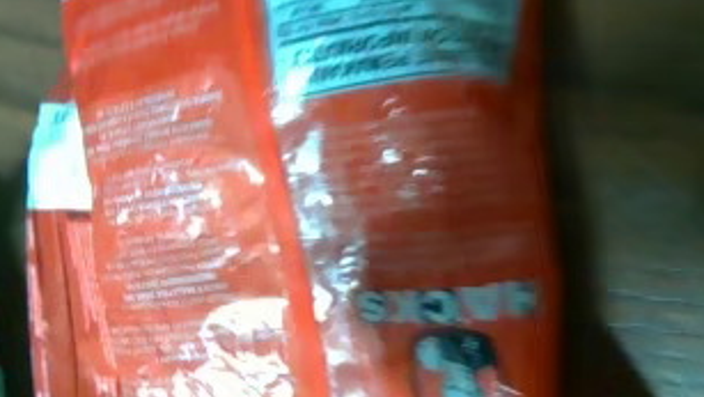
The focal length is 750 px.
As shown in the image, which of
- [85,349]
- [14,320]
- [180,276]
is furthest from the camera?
[14,320]

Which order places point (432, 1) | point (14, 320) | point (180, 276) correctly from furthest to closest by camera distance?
1. point (14, 320)
2. point (180, 276)
3. point (432, 1)

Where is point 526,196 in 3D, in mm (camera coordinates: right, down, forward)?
(29, 0, 119)

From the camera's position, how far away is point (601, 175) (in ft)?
0.439

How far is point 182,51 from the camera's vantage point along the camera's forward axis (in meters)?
0.138

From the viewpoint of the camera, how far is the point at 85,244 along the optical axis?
0.587ft

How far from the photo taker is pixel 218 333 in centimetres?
13.7

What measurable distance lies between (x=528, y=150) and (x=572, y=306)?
35 mm

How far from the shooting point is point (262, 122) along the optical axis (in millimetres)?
128

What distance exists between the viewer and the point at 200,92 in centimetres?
13.6

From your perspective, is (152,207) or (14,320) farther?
(14,320)

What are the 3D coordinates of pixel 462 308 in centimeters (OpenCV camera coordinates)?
(1.8, 1.7, 11.6)

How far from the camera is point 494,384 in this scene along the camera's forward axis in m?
0.114

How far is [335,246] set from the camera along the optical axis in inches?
4.81

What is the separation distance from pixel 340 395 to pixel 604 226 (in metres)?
0.057

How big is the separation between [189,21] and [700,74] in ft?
0.296

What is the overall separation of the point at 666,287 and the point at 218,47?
0.089 m

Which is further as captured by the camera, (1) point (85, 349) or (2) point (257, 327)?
(1) point (85, 349)

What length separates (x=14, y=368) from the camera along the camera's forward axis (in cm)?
21.1

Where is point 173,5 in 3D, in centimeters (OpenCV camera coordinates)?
(-3.1, -3.4, 13.8)

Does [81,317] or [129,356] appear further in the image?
[81,317]

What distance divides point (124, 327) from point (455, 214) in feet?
0.235

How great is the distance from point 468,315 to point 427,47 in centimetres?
4.3
